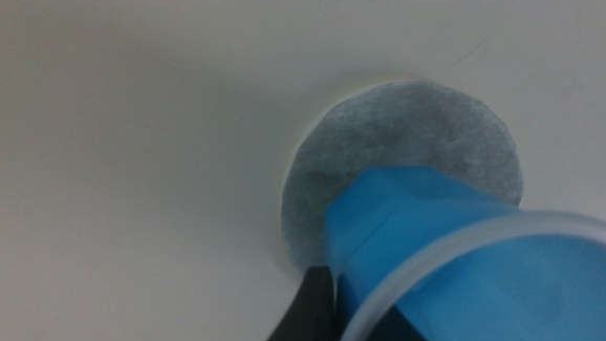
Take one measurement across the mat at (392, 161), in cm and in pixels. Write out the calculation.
Physical size ≈ 8.7 cm
Endpoints: (282, 195), (506, 127)
Size in the image = √((506 − 282)² + (195 − 127)²) = 234 px
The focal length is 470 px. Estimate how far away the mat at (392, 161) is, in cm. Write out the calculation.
Depth = focal length × physical size / size in the image = 470 × 8.7 / 234 = 17.5 cm
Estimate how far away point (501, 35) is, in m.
0.176
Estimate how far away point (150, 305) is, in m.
0.171
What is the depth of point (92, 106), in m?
0.157
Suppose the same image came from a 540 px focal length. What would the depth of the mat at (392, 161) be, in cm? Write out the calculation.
Depth = focal length × physical size / size in the image = 540 × 8.7 / 234 = 20.1 cm
